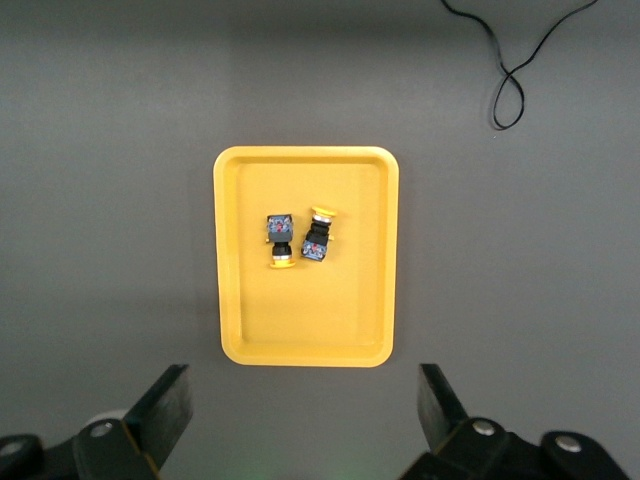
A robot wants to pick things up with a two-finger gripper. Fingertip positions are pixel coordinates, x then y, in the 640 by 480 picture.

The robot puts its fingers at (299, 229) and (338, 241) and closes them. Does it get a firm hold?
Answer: Yes

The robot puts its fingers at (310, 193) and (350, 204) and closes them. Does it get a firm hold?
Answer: No

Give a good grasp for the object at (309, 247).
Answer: [[302, 227], [335, 237]]

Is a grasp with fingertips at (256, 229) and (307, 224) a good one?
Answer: Yes

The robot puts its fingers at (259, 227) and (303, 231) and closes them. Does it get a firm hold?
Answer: Yes

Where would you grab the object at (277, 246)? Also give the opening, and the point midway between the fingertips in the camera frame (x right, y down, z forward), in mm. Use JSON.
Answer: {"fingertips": [[266, 240], [300, 237]], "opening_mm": 53, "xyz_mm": [-61, -4, 594]}

